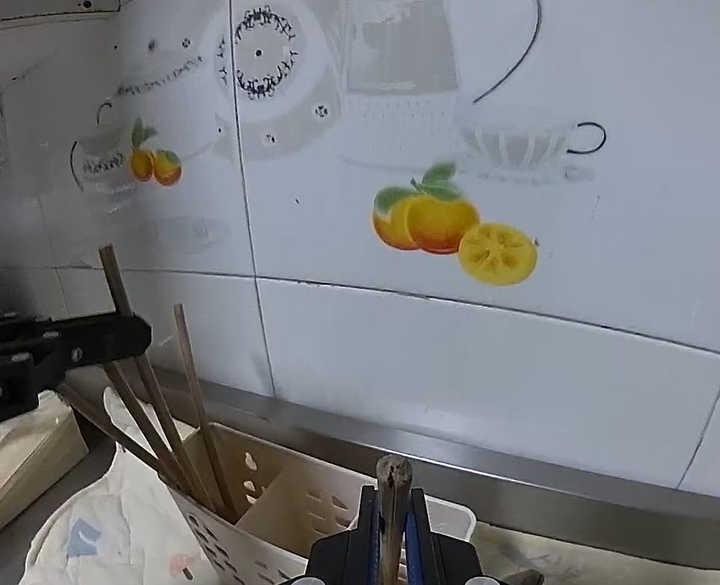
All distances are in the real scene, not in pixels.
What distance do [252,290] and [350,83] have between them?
0.559ft

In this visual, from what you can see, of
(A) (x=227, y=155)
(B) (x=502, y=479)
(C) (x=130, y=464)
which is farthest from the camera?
(C) (x=130, y=464)

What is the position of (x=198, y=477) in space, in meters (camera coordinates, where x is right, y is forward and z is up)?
(-0.102, 0.255, -0.111)

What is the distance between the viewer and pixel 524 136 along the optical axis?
222 millimetres

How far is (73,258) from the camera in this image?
0.448 meters

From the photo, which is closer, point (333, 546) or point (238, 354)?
point (333, 546)

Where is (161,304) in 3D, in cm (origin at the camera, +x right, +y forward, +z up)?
(-18.6, 40.2, -0.5)

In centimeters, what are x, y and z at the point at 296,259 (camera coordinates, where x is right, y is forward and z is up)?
(-4.4, 31.6, 2.4)

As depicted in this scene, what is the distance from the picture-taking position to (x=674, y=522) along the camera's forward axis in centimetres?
22.5

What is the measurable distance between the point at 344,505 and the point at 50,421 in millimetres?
421

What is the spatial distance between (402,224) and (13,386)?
21.9 cm

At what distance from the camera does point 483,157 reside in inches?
9.31

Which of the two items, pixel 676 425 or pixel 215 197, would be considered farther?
pixel 215 197

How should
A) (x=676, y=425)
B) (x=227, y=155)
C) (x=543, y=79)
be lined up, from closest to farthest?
(x=543, y=79)
(x=676, y=425)
(x=227, y=155)

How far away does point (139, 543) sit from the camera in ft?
1.138

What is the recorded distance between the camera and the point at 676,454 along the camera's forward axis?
236 millimetres

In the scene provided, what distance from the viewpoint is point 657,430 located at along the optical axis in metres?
0.239

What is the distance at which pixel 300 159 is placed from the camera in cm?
28.5

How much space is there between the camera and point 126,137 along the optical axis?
34.5 centimetres

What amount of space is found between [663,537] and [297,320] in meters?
0.311

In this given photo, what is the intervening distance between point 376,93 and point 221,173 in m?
0.131

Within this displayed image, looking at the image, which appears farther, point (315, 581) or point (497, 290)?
point (497, 290)

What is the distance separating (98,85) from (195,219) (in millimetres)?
174
